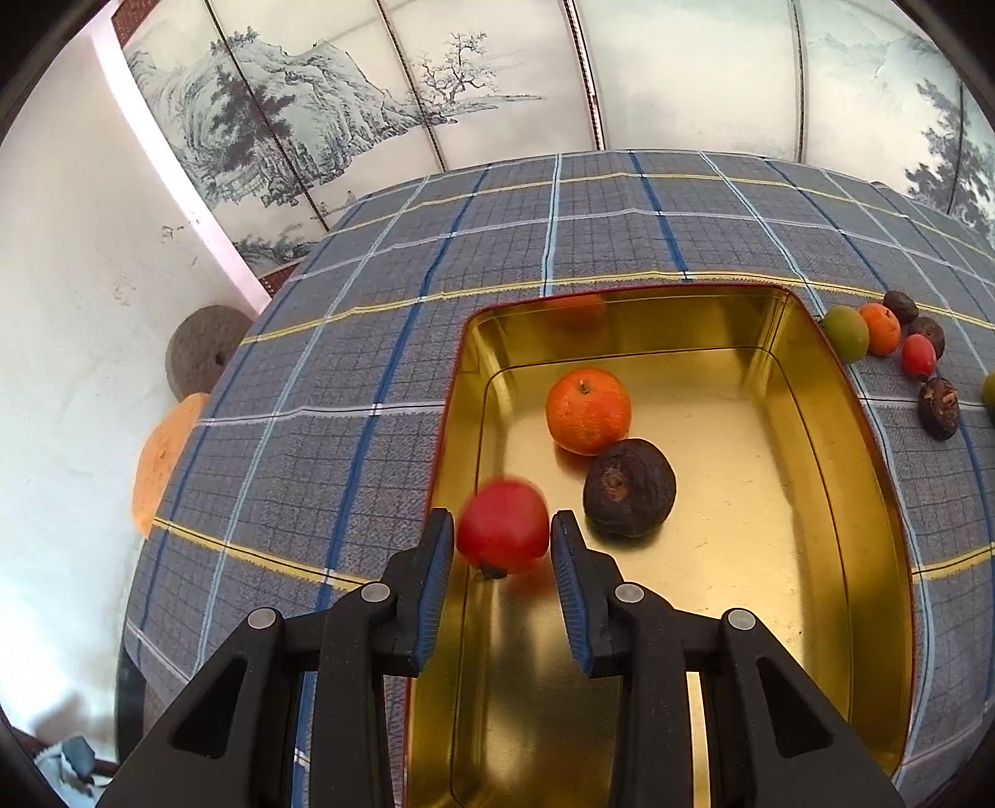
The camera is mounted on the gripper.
> Stretching a string straight from the camera to each, which of the round red tomato-like fruit at (502, 528) or the round orange citrus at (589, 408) needs more string? Answer in JSON.
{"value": "the round orange citrus"}
> Would a depth camera at this viewpoint give the round red tomato-like fruit at (502, 528) a greater depth reading than the round orange citrus? Answer in JSON.
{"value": "no"}
